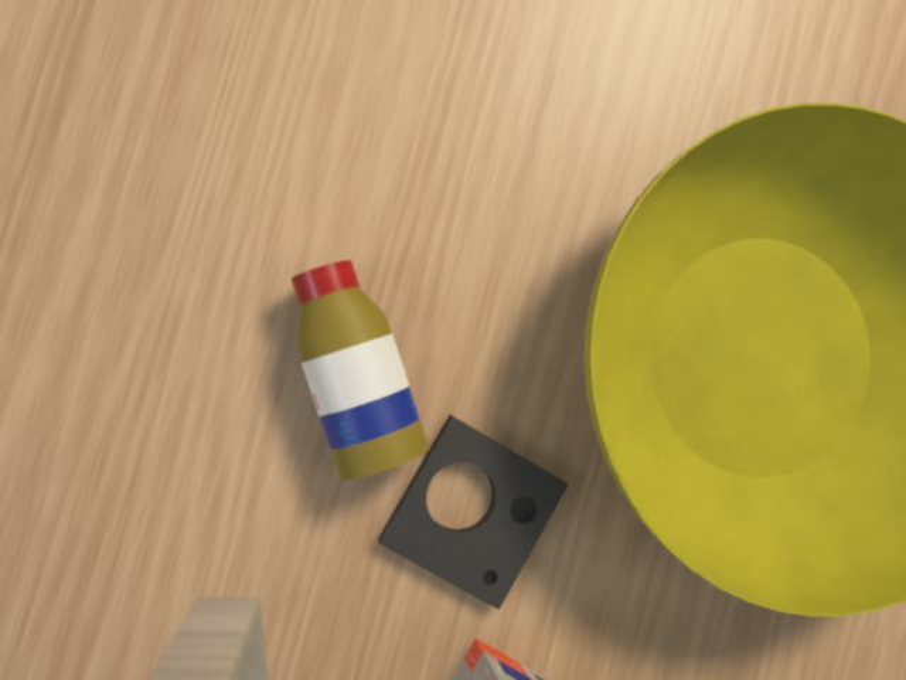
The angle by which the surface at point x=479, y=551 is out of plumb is 90°.
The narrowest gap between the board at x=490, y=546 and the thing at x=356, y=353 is 0.7 cm.
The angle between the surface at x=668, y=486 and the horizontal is 35°.
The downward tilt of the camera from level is 80°.
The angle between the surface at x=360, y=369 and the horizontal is 5°.
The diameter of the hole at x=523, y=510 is 1.4 cm.
